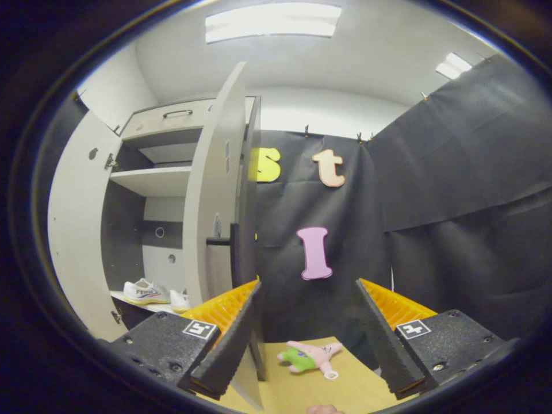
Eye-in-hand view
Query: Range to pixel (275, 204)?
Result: Roughly 38.8 in.
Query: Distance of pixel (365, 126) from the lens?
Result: Roughly 47.1 in.
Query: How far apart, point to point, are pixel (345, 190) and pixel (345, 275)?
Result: Roughly 21.2 in.
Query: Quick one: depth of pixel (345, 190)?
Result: Roughly 39.1 in.
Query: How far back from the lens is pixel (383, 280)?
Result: Roughly 32.9 in.
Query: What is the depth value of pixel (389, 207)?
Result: Roughly 35.0 in.
